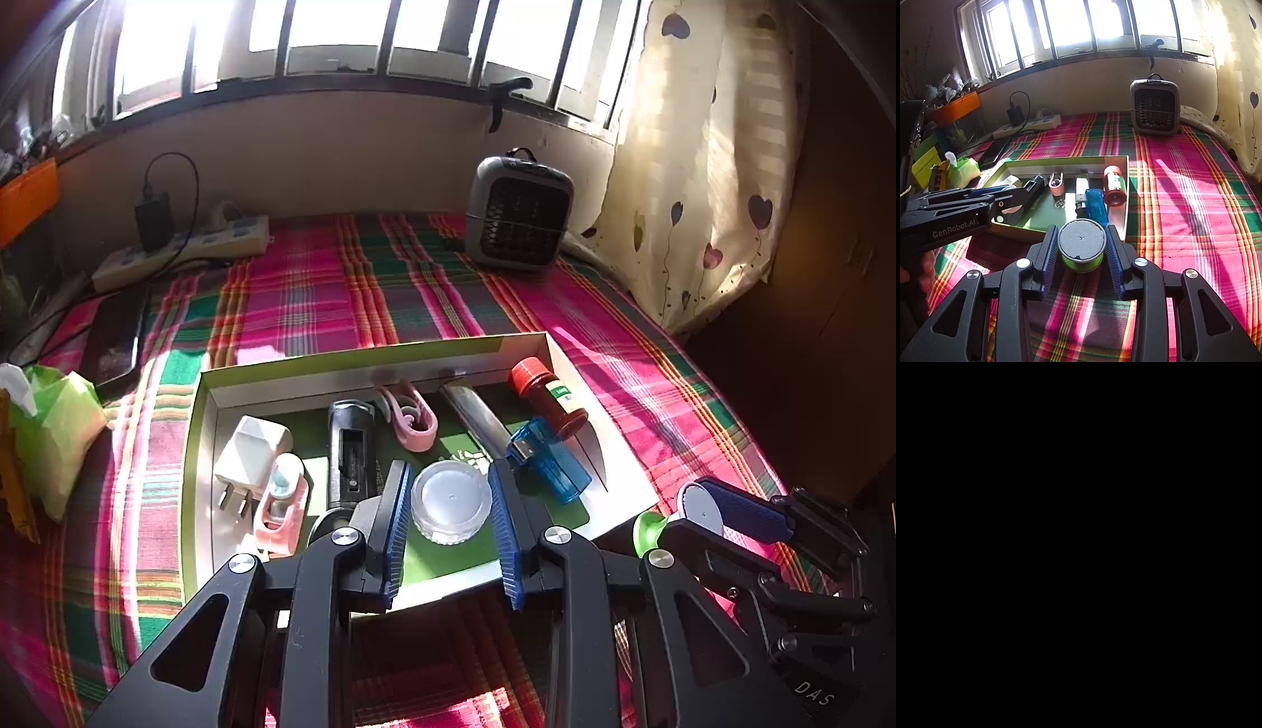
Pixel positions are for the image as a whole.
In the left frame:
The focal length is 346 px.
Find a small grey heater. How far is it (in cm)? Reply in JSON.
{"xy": [518, 215], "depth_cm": 34.2}
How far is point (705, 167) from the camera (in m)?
0.374
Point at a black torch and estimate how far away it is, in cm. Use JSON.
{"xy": [350, 449], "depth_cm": 17.0}
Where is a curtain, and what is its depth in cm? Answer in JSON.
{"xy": [700, 168], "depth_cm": 37.5}
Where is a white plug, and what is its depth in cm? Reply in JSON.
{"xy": [252, 454], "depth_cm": 15.6}
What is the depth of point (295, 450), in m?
0.185
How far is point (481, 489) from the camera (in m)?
0.120
